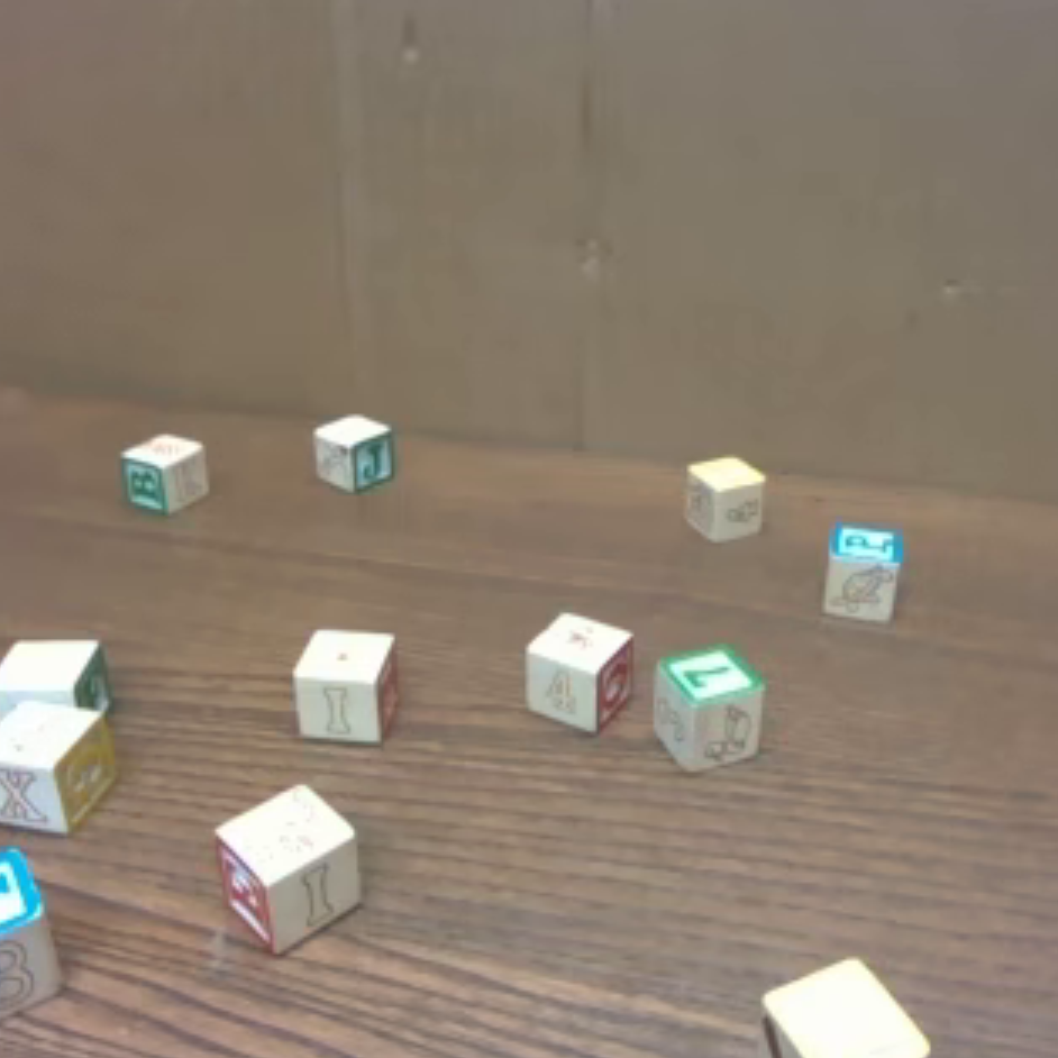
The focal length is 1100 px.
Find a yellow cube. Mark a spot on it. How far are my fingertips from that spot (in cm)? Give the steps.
Where the fingertips would meet: pixel (560, 905), depth: about 9.5 cm
Yellow cube: pixel (847, 1036), depth: about 25.9 cm
Ahead = object depth - fingertip depth = 25.9 - 9.5 = 16.4 cm
Right of the fingertips: about 6.8 cm
Down from the fingertips: about 9.2 cm
Distance = sqrt(ahead^2 + right^2 + down^2) = sqrt(16.4^2 + 6.8^2 + 9.2^2) = 20.0 cm
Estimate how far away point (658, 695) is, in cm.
40.1
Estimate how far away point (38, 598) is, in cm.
49.6
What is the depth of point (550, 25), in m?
0.548
